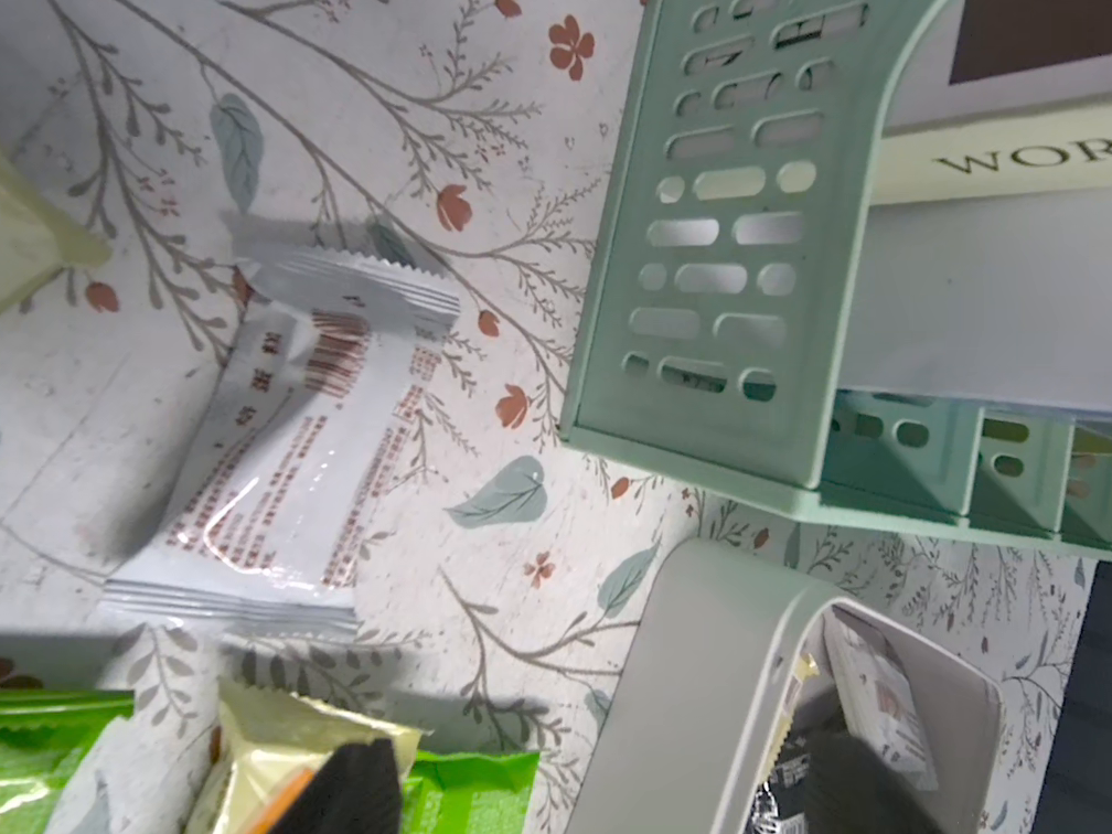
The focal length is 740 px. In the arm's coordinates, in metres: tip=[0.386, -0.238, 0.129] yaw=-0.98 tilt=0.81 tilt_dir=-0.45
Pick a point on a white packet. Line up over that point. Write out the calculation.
White packet: pixel (301, 437)
Spot straight below the gripper: (305, 569)
Gap right in the picture ≈ -0.002 m
Gap up in the picture ≈ 0.029 m
Picture right, in the arm's axes = (cos(yaw), sin(yaw)) = (cos(-0.98), sin(-0.98)) = (0.557, -0.830)
Picture up, in the arm's axes = (-sin(yaw), cos(yaw)) = (0.830, 0.557)
Move = gap right · picture right + gap up · picture up = -0.002 · (0.557, -0.830) + 0.029 · (0.830, 0.557) = (0.023, 0.018) m
New position = tip + move = (0.386, -0.238) + (0.023, 0.018) = (0.409, -0.220) m
Length of the move = √(0.023² + 0.018²) = 0.029 m
Already lined up (within 0.02 m)? 0.029 ≥ 0.02, so no
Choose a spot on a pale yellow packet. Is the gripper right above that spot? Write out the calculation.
Pale yellow packet: pixel (279, 731)
Spot straight below the gripper: (305, 569)
Gap right in the picture ≈ -0.005 m
Gap up in the picture ≈ -0.035 m
Picture right, in the arm's axes = (cos(yaw), sin(yaw)) = (cos(-0.98), sin(-0.98)) = (0.557, -0.830)
Picture up, in the arm's axes = (-sin(yaw), cos(yaw)) = (0.830, 0.557)
Move = gap right · picture right + gap up · picture up = -0.005 · (0.557, -0.830) + (-0.035) · (0.830, 0.557) = (-0.032, -0.015) m
New position = tip + move = (0.386, -0.238) + (-0.032, -0.015) = (0.354, -0.253) m
Length of the move = √((-0.032)² + (-0.015)²) = 0.035 m
Lined up (within 0.02 m)? 0.035 ≥ 0.02, so no
